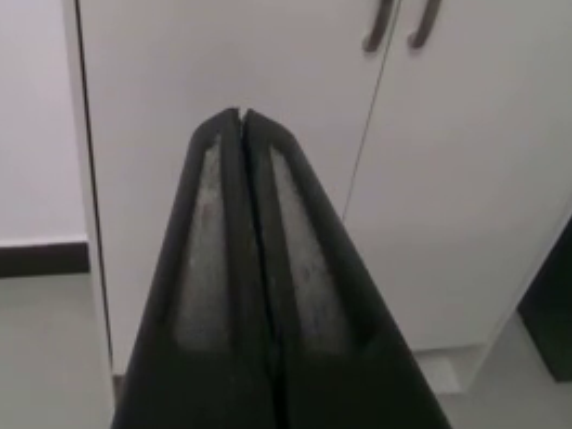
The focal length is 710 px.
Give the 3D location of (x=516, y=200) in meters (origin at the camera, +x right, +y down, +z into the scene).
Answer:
(0.247, -0.017, 0.820)

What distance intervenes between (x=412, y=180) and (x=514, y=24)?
0.626 feet

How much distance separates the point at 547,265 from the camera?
3.813 ft

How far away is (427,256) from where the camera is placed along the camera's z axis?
0.867 metres

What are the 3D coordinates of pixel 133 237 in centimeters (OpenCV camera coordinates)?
(-15.5, 2.3, 71.1)

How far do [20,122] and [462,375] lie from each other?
2.483 feet

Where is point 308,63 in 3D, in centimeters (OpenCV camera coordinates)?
(1.8, -12.8, 60.5)

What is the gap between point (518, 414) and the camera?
1172 mm

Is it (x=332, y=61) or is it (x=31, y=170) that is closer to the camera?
(x=332, y=61)

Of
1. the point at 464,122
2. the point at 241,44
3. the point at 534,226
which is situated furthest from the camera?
the point at 534,226

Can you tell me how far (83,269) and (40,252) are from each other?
0.082 m

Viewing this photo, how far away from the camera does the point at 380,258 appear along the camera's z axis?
84.9cm

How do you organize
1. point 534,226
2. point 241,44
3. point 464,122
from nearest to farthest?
point 241,44, point 464,122, point 534,226

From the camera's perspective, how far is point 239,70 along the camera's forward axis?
589 millimetres

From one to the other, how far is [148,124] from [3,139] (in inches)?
17.73

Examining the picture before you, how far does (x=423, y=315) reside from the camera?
0.973m

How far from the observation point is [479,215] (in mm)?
827

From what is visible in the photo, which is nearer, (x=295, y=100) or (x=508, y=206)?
(x=295, y=100)

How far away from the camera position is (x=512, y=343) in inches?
49.05

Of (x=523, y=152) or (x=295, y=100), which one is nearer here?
(x=295, y=100)

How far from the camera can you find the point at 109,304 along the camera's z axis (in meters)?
0.779

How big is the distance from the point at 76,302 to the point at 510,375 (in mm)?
707

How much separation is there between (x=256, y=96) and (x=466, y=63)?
190 millimetres
